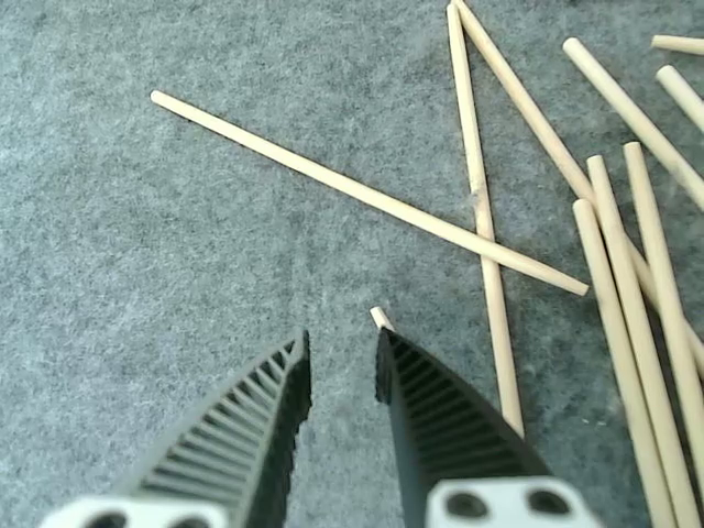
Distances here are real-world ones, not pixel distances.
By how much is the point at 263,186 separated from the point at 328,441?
10.1cm

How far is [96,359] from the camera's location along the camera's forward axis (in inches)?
7.83

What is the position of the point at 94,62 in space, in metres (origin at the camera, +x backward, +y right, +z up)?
(-0.236, -0.121, 0.096)

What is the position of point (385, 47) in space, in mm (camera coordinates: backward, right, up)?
(-203, 15, 88)

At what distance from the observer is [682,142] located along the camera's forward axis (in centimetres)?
17.0

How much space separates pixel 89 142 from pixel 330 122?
0.112 metres

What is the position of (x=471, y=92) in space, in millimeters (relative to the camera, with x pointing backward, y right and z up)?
(-188, 46, 64)

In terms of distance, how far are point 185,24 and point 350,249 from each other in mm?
136

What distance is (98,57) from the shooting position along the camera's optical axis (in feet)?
0.774

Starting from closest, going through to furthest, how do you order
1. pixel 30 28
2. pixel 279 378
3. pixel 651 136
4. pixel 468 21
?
pixel 279 378 < pixel 651 136 < pixel 468 21 < pixel 30 28

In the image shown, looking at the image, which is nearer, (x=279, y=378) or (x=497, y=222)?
(x=279, y=378)

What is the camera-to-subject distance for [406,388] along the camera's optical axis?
4.25 inches

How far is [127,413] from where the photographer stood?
19.1 centimetres

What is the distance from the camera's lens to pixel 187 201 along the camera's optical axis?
20.6cm

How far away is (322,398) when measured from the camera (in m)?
0.176

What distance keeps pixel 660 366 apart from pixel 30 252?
0.811 feet

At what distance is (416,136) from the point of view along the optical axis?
0.191 m

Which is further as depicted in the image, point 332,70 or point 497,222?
point 332,70

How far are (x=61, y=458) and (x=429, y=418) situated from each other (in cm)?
16.4

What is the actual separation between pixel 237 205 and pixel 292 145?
0.033 meters

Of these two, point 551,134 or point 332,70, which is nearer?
point 551,134

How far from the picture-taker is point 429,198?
184mm

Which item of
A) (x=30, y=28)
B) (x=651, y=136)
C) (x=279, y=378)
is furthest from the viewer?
(x=30, y=28)
